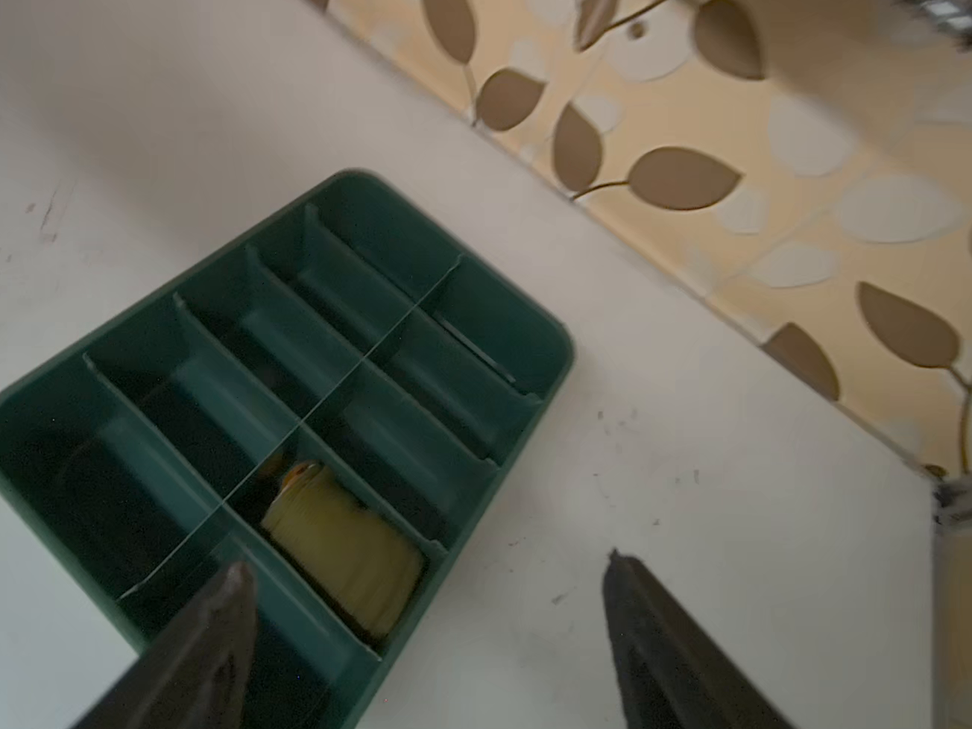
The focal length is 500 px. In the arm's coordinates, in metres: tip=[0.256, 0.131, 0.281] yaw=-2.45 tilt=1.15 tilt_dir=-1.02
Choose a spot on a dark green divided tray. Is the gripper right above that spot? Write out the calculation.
Dark green divided tray: pixel (346, 345)
Spot straight below the gripper: (298, 682)
Gap right in the image ≈ 0.002 m
Gap up in the image ≈ 0.181 m
Image right, in the arm's axes = (cos(yaw), sin(yaw)) = (cos(-2.45), sin(-2.45)) = (-0.770, -0.638)
Image up, in the arm's axes = (-sin(yaw), cos(yaw)) = (0.638, -0.770)
Move = gap right × image right + gap up × image up = 0.002 × (-0.770, -0.638) + 0.181 × (0.638, -0.770) = (0.114, -0.141) m
New position = tip + move = (0.256, 0.131) + (0.114, -0.141) = (0.370, -0.010) m
Length of the move = √(0.114² + (-0.141)²) = 0.181 m
Lined up (within 0.02 m)? 0.181 ≥ 0.02, so no
